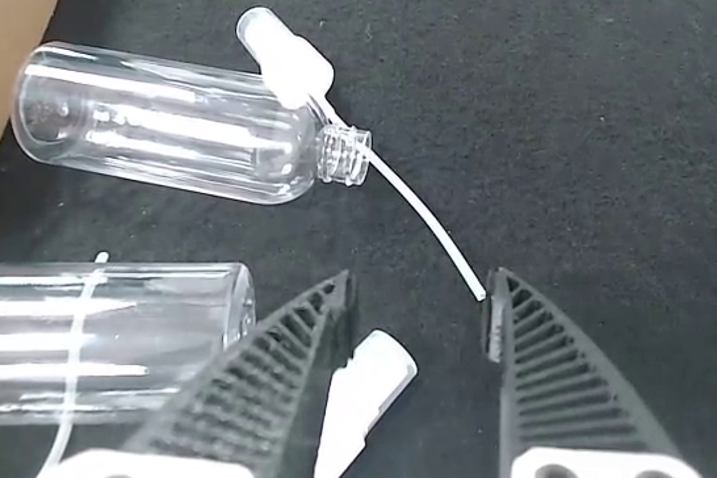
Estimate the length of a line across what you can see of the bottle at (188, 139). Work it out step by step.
Real size ~ 4.2 cm
Edge pixels: (179, 187), (202, 66)
Apparent size = sqrt((202 - 179)**2 + (187 - 66)**2) = 123 px
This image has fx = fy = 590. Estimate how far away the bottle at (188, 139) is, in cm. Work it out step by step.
Distance from the camera = focal length * real size / apparent size = 590 * 4.2 / 123 = 20.1 cm
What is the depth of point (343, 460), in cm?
16.1
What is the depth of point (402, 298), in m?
0.189
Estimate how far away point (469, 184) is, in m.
0.212
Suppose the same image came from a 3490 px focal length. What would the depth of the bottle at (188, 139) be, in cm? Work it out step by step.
Distance from the camera = focal length * real size / apparent size = 3490 * 4.2 / 123 = 119.2 cm
